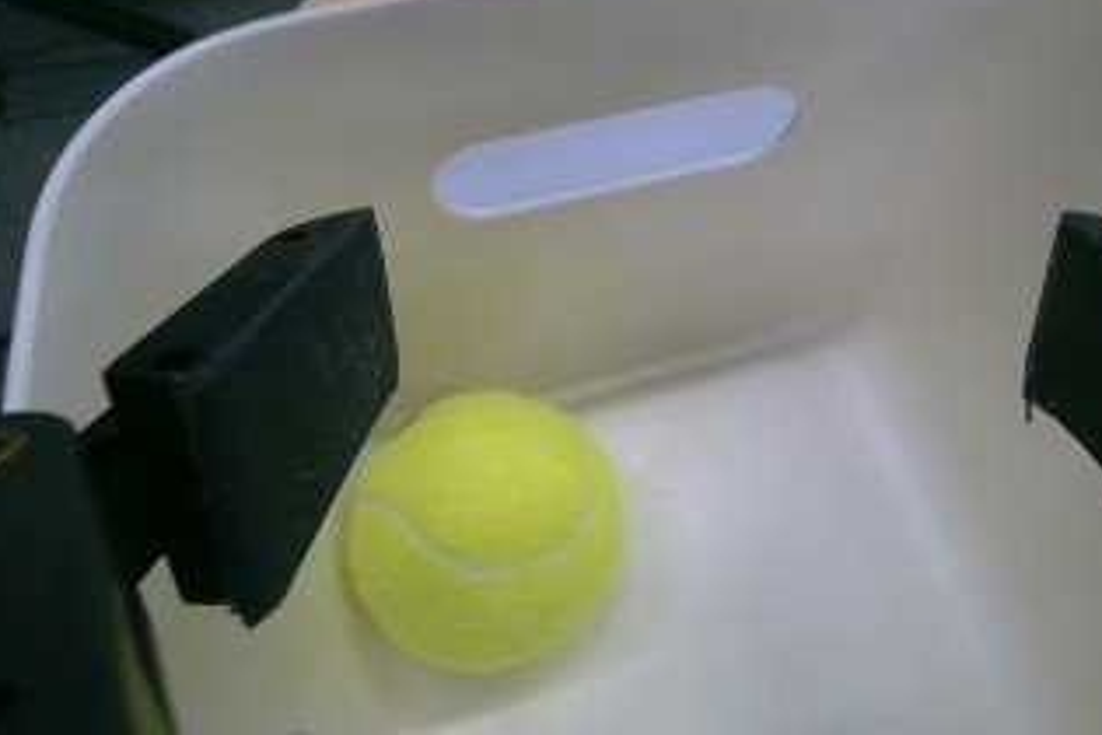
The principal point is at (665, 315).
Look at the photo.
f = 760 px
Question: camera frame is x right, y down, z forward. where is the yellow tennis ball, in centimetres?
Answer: (-4.3, 5.1, 17.9)

